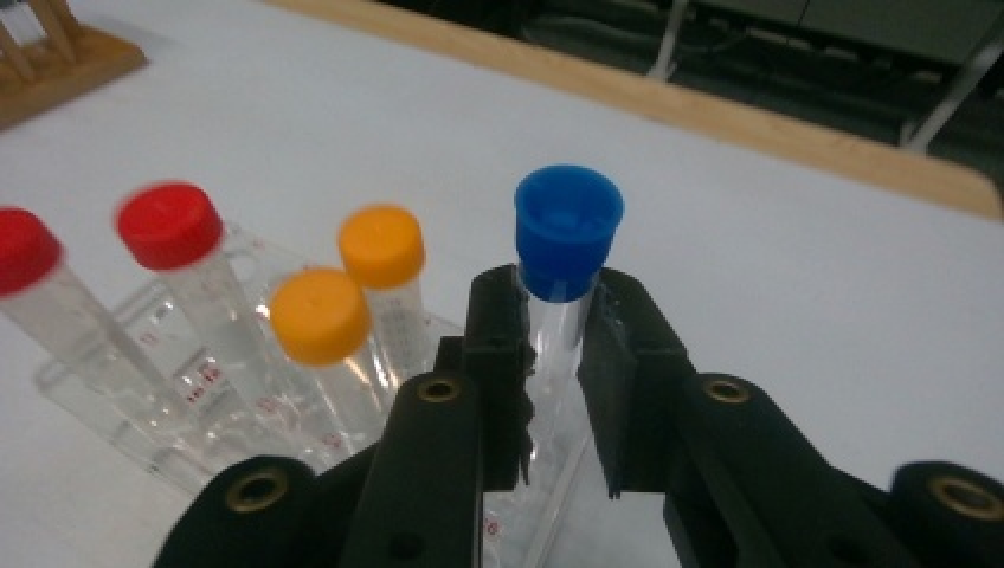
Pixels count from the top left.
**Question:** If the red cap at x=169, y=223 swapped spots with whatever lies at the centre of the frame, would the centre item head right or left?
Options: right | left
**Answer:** left

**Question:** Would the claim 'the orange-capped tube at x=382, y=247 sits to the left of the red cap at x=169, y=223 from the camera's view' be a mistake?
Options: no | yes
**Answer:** yes

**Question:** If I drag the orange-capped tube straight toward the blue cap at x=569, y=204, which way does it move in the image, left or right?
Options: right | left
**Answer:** right

